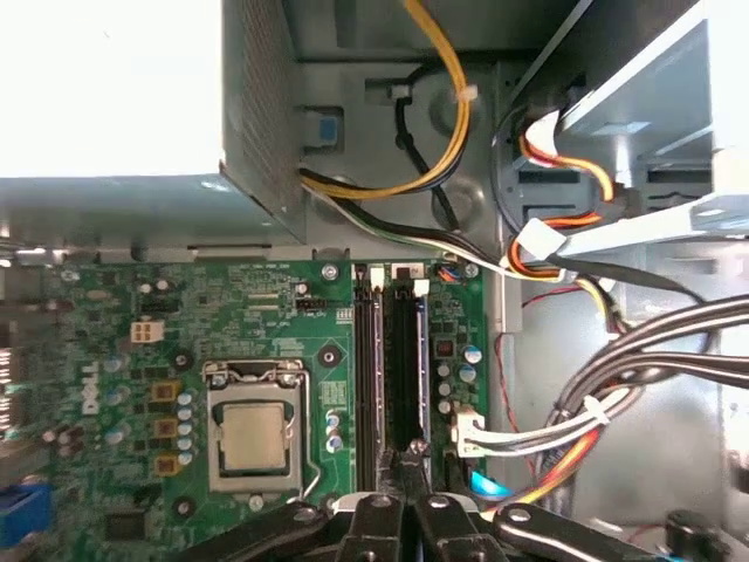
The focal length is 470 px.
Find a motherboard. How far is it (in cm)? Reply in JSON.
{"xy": [214, 392], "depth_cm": 23.1}
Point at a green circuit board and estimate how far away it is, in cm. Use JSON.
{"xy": [232, 309], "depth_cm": 23.8}
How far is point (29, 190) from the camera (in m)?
0.108
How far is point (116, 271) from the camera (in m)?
0.236
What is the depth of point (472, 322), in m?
0.241
